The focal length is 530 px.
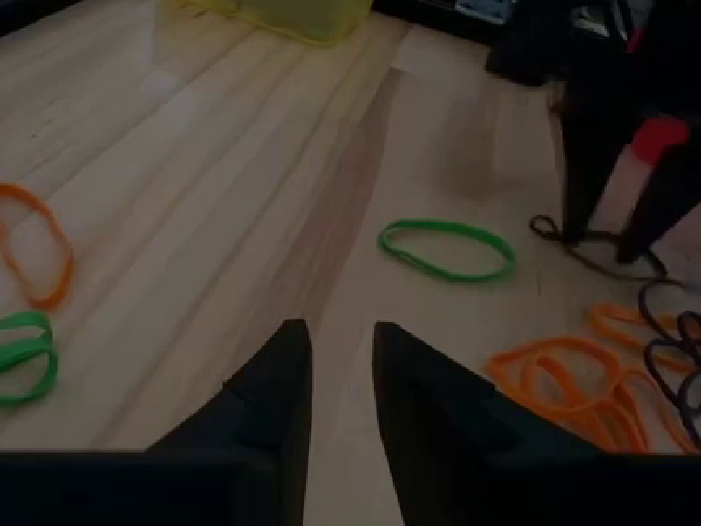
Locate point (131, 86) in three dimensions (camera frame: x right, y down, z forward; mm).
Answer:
(-141, -114, 325)

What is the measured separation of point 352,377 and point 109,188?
0.154 meters

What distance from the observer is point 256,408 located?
0.068 m

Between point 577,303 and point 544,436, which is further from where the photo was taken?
point 577,303

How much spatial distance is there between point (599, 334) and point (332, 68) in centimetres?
26.9

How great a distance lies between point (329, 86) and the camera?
1.259ft

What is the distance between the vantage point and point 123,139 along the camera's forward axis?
0.284 m

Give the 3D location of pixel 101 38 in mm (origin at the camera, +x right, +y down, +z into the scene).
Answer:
(-180, -163, 360)

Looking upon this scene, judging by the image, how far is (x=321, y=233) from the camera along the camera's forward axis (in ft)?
0.883

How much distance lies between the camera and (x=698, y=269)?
0.327 m

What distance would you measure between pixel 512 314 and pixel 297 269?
0.106 m

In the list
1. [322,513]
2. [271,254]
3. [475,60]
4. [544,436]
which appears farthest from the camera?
[475,60]

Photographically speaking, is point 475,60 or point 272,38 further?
point 475,60

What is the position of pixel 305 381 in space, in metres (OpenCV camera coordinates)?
(-0.007, 0.018, 0.080)

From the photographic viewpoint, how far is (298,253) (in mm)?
255

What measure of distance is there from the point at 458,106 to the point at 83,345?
323 millimetres

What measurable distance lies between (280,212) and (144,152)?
3.35 inches

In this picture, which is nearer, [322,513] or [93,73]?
[322,513]

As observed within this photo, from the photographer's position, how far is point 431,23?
513mm

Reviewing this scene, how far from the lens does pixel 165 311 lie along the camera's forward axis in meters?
0.212

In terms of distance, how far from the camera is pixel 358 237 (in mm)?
274

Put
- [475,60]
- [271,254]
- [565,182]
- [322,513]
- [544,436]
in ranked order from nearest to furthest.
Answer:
1. [544,436]
2. [322,513]
3. [271,254]
4. [565,182]
5. [475,60]

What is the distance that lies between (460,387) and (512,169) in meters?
0.307
